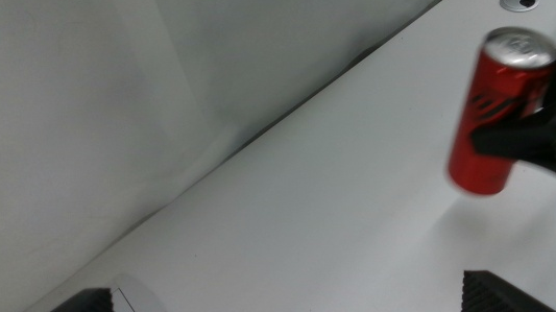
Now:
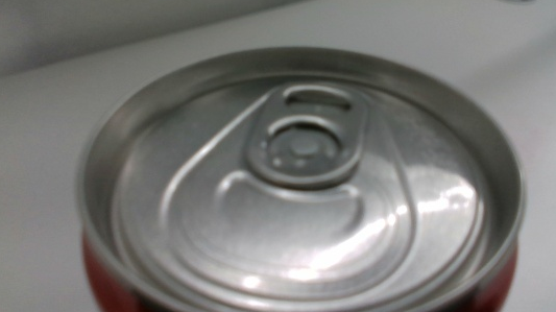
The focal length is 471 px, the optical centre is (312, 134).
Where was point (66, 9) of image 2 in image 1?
[282, 99]
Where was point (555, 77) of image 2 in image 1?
out of view
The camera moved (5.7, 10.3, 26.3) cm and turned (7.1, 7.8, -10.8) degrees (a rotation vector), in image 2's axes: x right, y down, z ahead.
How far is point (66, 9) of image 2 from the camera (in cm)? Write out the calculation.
Same point in image 1: (282, 99)
Lens distortion: small
Without the rotation = (282, 99) rotated by (-7.1, -7.8, 10.8) degrees = (219, 146)
Shift in x = 219 - 66 = 153 px
Pixels from centre = 219 - 312 = -93 px
Depth = (focal length * move right - pixels from centre * move ahead) / shift = (471 * 5.7 - (-93) * 26.3) / 153 = (2684.7 - (-2445.9)) / 153 = 5130.6 / 153 = 33.5 cm
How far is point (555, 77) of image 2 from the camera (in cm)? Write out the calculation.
Same point in image 1: out of view, so can't triangulate
Estimated depth: about 37.7 cm
